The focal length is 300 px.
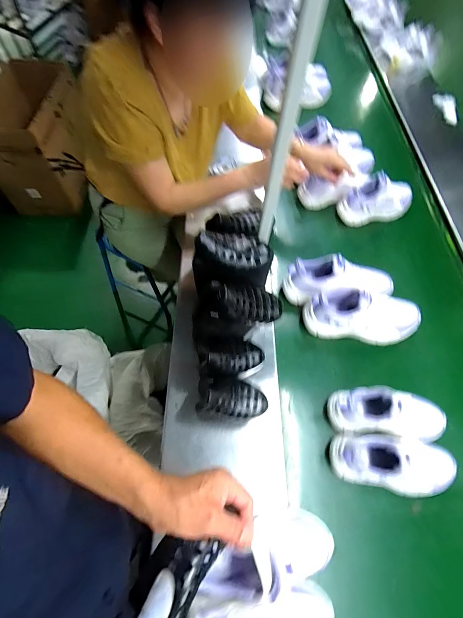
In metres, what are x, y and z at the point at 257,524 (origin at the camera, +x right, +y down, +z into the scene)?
(0.044, 0.370, 0.511)

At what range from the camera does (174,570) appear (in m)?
0.319

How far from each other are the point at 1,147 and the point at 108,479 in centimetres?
176.3

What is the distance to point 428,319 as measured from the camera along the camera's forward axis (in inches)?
30.40

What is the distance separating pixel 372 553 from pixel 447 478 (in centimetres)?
21.2

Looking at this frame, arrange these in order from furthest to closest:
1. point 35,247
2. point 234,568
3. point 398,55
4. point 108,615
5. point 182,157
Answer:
point 35,247, point 398,55, point 182,157, point 234,568, point 108,615

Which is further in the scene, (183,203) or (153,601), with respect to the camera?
(183,203)

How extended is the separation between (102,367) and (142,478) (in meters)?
0.913

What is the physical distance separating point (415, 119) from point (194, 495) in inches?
77.43

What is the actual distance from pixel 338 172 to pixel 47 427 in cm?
81.2

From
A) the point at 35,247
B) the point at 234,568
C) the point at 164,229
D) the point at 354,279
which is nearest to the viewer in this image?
the point at 234,568

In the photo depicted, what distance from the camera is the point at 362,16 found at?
1398 mm

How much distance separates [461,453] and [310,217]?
0.726 metres

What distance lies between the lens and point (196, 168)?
89.3 cm

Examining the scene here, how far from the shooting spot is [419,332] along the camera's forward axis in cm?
74.6

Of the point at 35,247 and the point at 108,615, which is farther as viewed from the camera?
the point at 35,247

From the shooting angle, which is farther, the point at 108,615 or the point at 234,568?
the point at 234,568

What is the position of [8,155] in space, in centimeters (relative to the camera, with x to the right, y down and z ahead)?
(-111.7, -76.7, 148.5)

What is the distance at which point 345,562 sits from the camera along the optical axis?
60.8 centimetres

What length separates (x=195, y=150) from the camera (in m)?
0.846

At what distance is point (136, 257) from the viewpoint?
1.026 metres

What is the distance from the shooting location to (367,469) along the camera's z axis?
55.1cm

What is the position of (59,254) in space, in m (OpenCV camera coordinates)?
(-1.087, -0.345, 1.872)
